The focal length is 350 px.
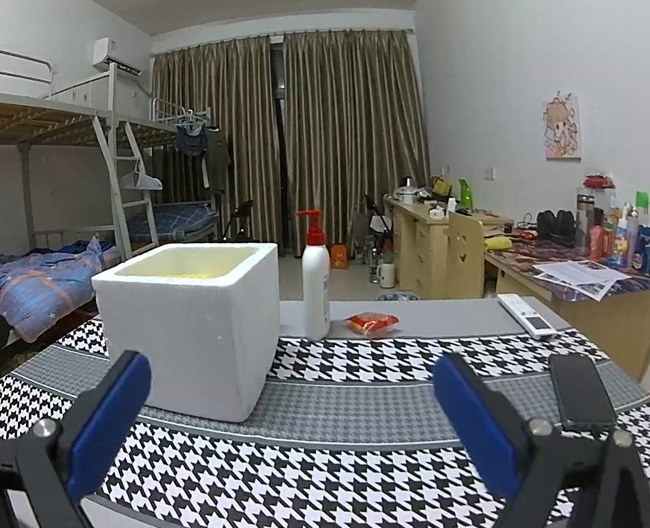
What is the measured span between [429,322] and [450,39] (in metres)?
2.961

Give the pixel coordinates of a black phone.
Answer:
(581, 397)

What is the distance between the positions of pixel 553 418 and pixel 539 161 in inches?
65.74

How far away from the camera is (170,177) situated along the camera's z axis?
12.914 feet

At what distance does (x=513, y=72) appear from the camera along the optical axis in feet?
5.223

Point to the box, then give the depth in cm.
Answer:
(195, 327), 30.7 cm

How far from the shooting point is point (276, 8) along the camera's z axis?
3353mm

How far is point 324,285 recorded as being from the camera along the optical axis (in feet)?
1.701

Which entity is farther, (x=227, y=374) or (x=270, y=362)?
(x=270, y=362)

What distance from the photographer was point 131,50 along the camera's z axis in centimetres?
311.4

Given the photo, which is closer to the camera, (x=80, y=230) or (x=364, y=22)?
(x=80, y=230)

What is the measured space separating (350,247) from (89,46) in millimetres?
3673

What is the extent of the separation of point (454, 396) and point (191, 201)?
431.6cm

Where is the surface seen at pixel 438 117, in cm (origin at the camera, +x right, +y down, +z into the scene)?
(121.1, -150.2, 322.9)

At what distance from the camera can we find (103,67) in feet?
8.621

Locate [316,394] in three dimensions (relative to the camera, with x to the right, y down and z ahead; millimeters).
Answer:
(-9, 158, 396)

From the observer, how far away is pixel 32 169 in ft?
6.435

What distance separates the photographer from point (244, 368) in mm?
327

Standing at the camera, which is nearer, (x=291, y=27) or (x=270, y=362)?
(x=270, y=362)

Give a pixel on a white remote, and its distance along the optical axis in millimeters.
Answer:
(527, 315), 538 millimeters
